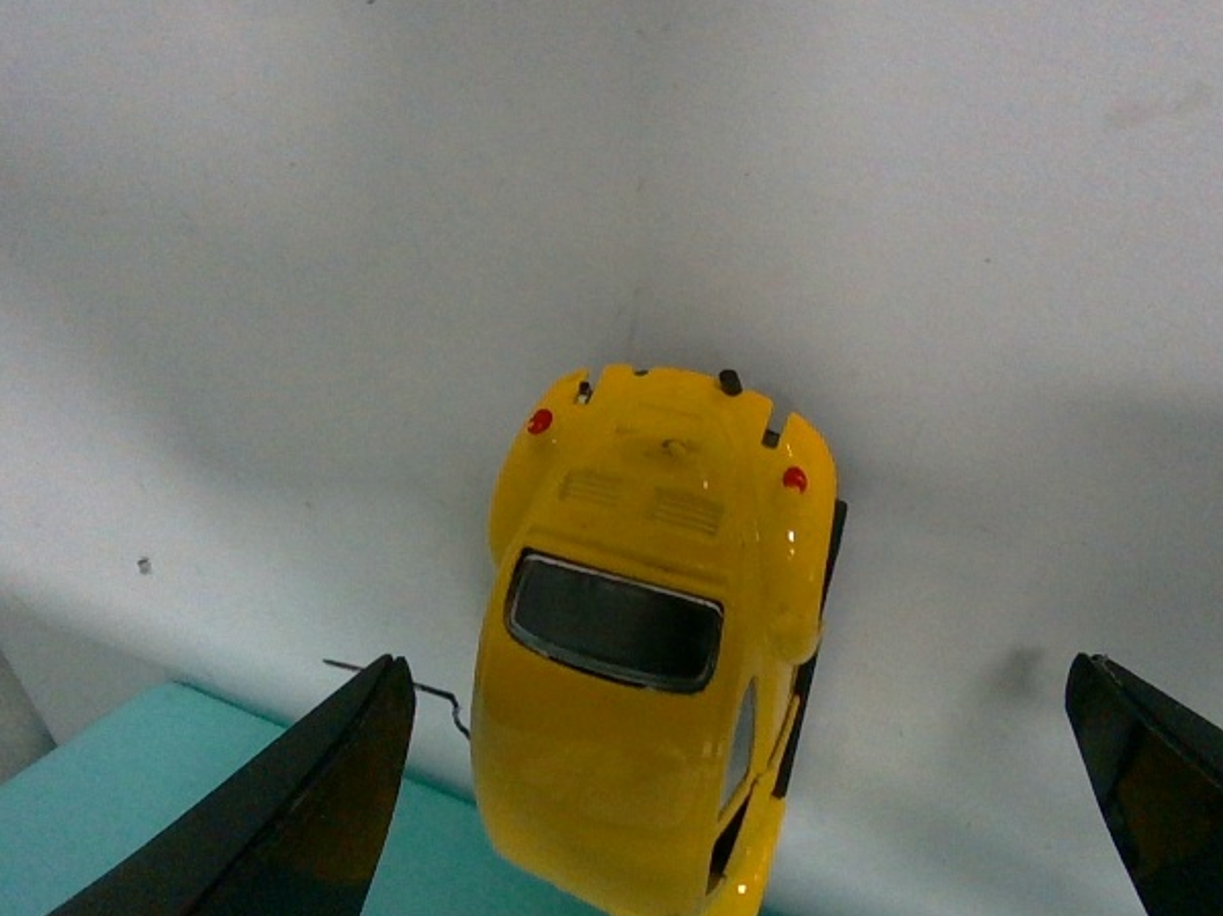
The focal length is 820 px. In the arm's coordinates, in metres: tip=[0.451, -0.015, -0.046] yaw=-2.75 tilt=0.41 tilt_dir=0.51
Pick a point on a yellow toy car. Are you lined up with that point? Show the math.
Yellow toy car: pixel (665, 528)
Going straight down, the gripper lands at: (725, 661)
Gap right in the picture ≈ -0.006 m
Gap up in the picture ≈ 0.021 m
Picture right, in the arm's axes = (cos(yaw), sin(yaw)) = (cos(-2.75), sin(-2.75)) = (-0.924, -0.382)
Picture up, in the arm's axes = (-sin(yaw), cos(yaw)) = (0.382, -0.924)
Move = gap right × picture right + gap up × picture up = -0.006 × (-0.924, -0.382) + 0.021 × (0.382, -0.924) = (0.014, -0.017) m
New position = tip + move = (0.451, -0.015) + (0.014, -0.017) = (0.465, -0.032) m
Length of the move = √(0.014² + (-0.017)²) = 0.022 m
Lined up (within 0.02 m)? 0.022 ≥ 0.02, so no
